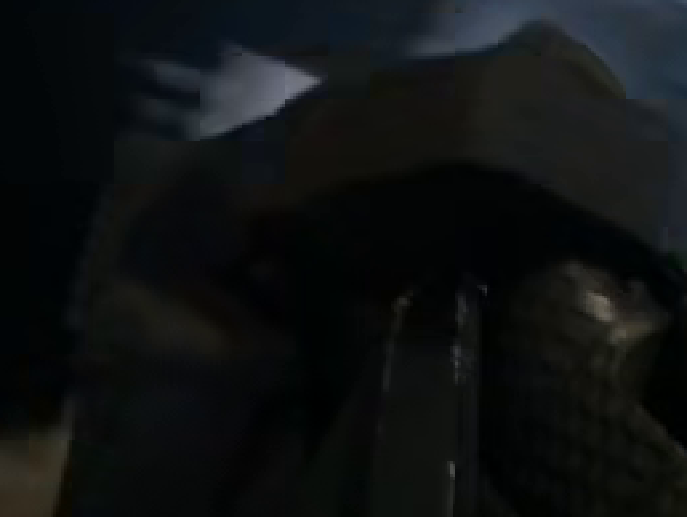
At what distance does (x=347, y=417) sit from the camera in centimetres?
8.4

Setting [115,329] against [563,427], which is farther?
[115,329]

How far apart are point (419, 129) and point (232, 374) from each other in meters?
0.035

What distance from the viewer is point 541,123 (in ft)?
0.343

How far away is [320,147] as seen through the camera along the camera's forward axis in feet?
0.357

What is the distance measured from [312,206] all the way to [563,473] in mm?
38

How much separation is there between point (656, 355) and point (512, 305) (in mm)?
13

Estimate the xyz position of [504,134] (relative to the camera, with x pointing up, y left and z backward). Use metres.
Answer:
(0.012, -0.015, -0.101)

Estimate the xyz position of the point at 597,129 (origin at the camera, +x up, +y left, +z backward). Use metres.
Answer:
(0.013, -0.026, -0.108)

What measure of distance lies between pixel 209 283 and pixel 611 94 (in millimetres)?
48

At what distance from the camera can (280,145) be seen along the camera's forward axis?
0.370 feet

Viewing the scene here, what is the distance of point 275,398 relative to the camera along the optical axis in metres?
0.119

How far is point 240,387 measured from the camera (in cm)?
12.0

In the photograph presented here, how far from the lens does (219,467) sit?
0.400ft

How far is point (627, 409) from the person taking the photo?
0.083 metres

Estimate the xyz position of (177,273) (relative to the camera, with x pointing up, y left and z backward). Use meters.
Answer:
(-0.001, 0.018, -0.122)

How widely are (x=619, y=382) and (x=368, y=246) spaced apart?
0.033m

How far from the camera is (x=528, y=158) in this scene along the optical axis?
100 mm
